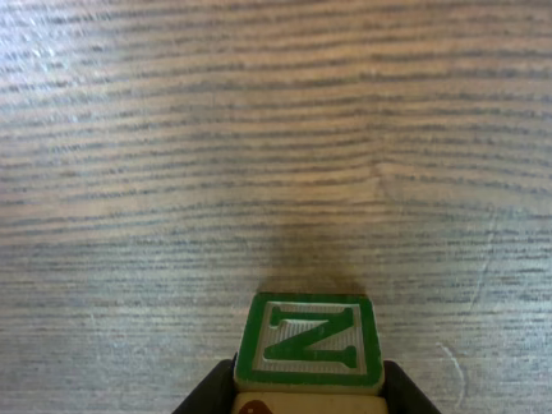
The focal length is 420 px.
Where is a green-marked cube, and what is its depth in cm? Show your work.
Position in the image: (308, 350)
Edges: (241, 341), (378, 345)
Apparent size = sqrt((378 - 241)^2 + (345 - 341)^2) = 137 px
True size: about 2.9 cm
Distance = focal length * true size / apparent size = 420 * 2.9 / 137 = 8.9 cm
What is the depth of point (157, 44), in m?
0.081
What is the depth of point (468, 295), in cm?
10.4
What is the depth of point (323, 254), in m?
0.100
